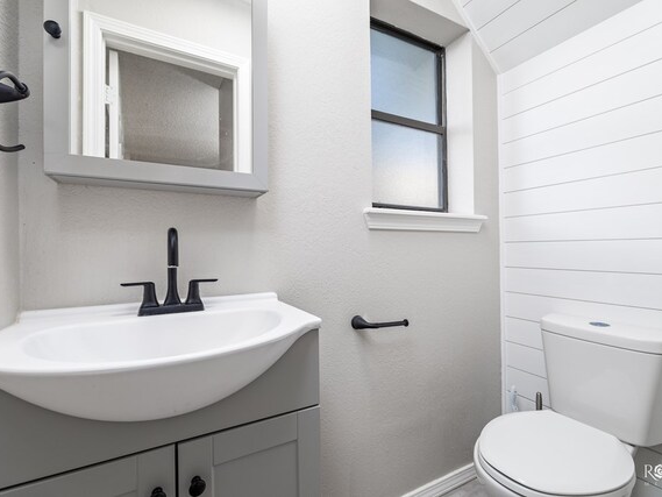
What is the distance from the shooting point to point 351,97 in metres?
1.20

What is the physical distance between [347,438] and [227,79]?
1.30 metres

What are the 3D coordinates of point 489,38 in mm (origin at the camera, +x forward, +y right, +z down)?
(1533, 766, -1016)

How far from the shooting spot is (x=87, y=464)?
511 mm

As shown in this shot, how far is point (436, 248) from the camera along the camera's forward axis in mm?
1400

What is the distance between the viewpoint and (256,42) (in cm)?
96

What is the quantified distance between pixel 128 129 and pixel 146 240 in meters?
0.30

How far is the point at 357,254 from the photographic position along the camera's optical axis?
1200 mm

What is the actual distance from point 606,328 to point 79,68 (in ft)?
5.96

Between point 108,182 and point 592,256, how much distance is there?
172 cm

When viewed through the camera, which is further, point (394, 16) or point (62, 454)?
point (394, 16)

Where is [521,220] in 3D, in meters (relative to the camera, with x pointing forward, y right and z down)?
(1.55, 0.93, -0.14)

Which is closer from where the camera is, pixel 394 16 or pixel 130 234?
pixel 130 234

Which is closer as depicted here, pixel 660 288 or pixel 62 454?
pixel 62 454

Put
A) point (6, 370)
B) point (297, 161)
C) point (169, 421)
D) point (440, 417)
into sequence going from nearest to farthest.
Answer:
point (6, 370) → point (169, 421) → point (297, 161) → point (440, 417)

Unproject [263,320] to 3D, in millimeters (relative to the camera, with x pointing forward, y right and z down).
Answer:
(840, -184, 196)

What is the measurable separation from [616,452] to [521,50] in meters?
1.63

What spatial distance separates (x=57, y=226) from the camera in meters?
0.78

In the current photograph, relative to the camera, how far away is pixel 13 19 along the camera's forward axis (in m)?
0.73

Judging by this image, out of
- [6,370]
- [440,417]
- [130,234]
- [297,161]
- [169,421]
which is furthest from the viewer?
[440,417]

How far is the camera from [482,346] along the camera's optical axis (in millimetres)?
1551

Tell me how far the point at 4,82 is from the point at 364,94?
41.6 inches

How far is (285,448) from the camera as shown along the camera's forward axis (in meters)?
0.69
